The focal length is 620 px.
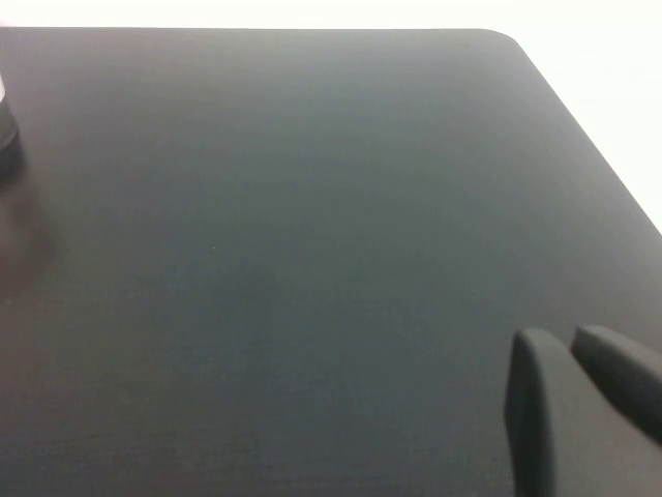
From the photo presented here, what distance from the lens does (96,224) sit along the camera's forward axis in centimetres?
33.6

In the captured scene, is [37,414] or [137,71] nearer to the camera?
[37,414]

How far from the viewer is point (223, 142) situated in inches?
16.16

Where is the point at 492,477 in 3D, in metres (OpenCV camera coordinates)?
(0.069, 0.090, 0.253)

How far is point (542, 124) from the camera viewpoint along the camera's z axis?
480 mm

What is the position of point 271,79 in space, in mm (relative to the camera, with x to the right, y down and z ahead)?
(-39, -136, 483)

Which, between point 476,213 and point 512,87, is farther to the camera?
point 512,87

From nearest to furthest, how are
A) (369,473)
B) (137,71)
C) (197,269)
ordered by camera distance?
(369,473), (197,269), (137,71)

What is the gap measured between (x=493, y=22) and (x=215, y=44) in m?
0.276

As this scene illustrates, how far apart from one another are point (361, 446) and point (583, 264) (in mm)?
184

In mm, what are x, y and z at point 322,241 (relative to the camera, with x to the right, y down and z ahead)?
(0, -8, 347)

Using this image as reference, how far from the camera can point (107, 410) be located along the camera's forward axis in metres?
0.255

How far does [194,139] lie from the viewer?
0.408m

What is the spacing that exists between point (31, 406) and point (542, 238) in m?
0.285

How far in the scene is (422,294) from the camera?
1.067 feet

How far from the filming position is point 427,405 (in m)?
0.275

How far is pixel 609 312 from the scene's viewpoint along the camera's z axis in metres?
0.333

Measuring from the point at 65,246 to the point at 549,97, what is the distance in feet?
1.294

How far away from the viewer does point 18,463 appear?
235 mm

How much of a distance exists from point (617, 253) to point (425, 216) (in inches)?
4.49

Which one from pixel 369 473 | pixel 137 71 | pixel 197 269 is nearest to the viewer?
pixel 369 473

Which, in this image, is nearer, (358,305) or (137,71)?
(358,305)

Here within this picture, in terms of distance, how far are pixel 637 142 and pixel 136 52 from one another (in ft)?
1.422
